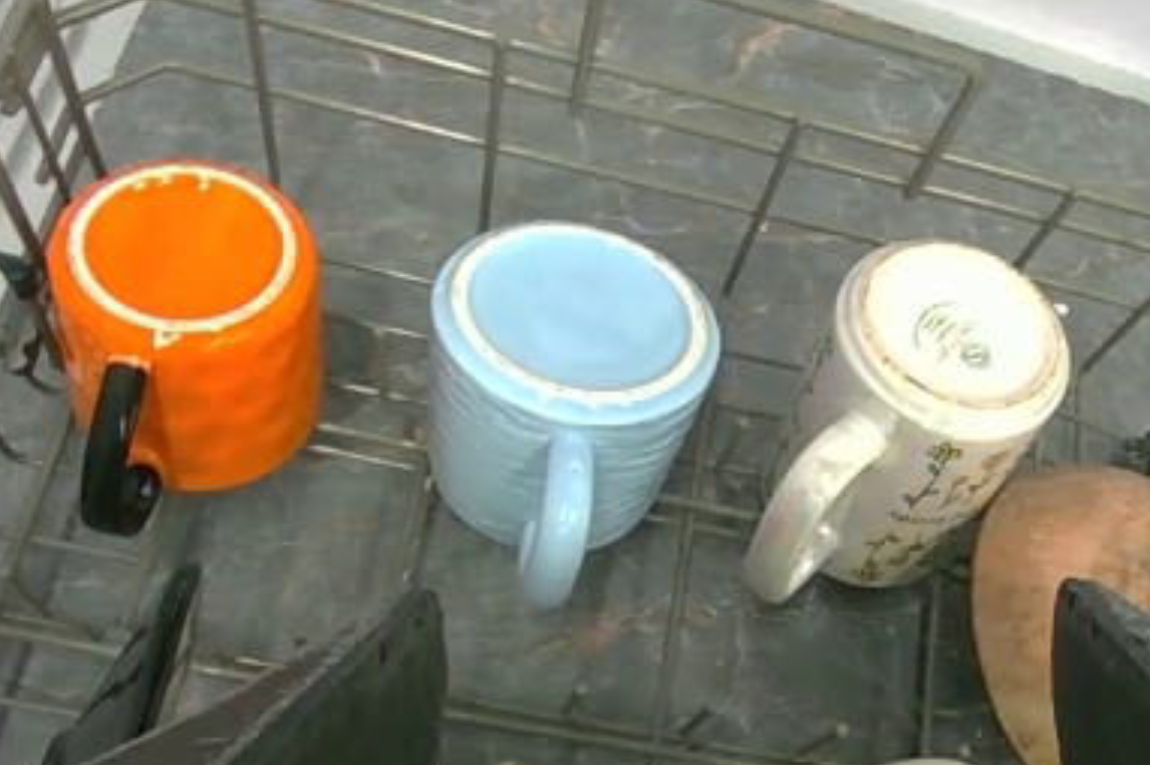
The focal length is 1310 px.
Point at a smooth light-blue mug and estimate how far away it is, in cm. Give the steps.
Pixel: (576, 335)
Edges: (442, 496), (667, 262)
Size in the image = sqrt((667 - 442)^2 + (496 - 262)^2) = 325 px
Actual size: about 12.0 cm
Depth = focal length * actual size / size in the image = 1310 * 12.0 / 325 = 48.4 cm
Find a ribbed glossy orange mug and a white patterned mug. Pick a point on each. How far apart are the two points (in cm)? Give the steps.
Ribbed glossy orange mug: pixel (185, 269), depth: about 42.7 cm
White patterned mug: pixel (931, 396), depth: about 43.8 cm
Offset across the image: about 25.0 cm
Depth offset = 43.8 - 42.7 = 1.1 cm
Straight-line distance = sqrt(offset across the image^2 + depth offset^2) = sqrt(25.0^2 + 1.1^2) = 25.0 cm
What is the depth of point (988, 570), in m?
0.469
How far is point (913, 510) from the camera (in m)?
0.474
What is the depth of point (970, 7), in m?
0.721
